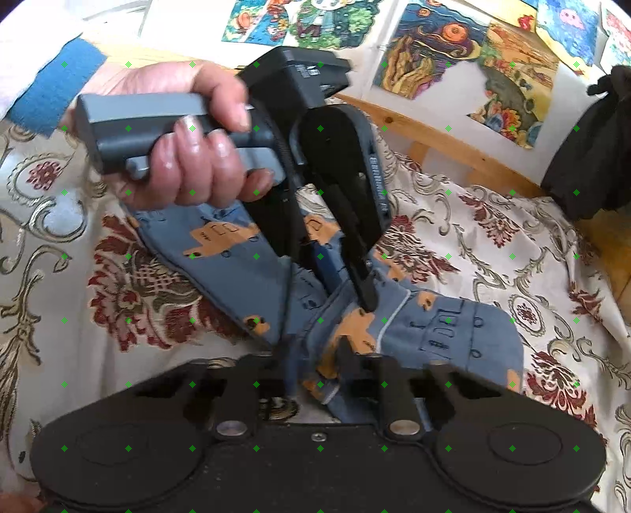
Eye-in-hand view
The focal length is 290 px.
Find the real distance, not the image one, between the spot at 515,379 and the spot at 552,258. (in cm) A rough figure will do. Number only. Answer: 40
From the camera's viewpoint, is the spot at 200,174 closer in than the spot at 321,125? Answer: Yes.
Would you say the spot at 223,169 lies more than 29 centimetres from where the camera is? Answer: No.
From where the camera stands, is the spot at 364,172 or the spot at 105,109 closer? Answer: spot at 105,109
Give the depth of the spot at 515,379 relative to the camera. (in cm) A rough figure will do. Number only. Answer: 16
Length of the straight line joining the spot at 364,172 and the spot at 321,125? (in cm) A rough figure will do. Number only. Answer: 4
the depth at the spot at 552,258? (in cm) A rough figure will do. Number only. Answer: 41
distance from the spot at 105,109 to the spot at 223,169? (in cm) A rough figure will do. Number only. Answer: 7
